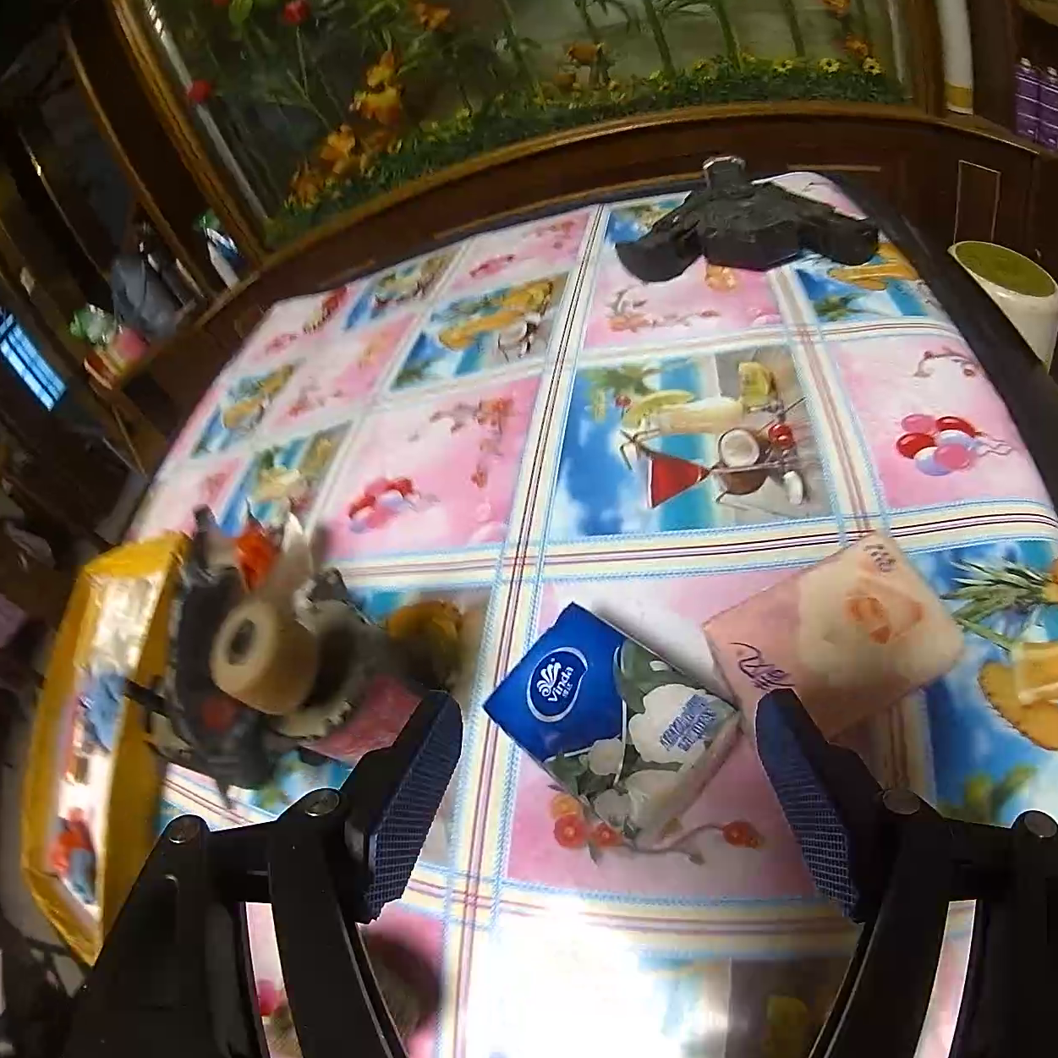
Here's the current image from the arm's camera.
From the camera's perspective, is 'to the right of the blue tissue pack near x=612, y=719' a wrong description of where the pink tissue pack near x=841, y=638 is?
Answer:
no
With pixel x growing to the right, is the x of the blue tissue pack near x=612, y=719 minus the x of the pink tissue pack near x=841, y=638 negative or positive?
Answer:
negative
